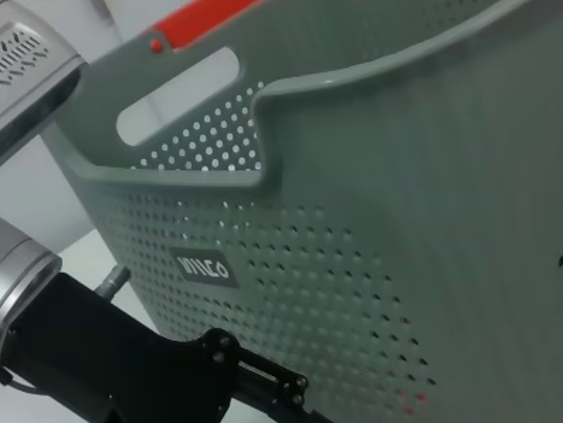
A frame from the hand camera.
- how far away is point (57, 64) from the camera in this shot
(in centimetres)
- 32.3cm
- I'd like the distance from the camera to point (414, 61). (in centimetres)
- 26.8cm
- Kindly provide the distance between point (414, 61) and point (314, 29). (in centimetres)
- 37.0cm
- Quick one: point (65, 185) nearer the lens than point (328, 77)?
- no
- In this photo, does point (64, 29) lie less than 200cm from the point the shot was taken from?
- yes
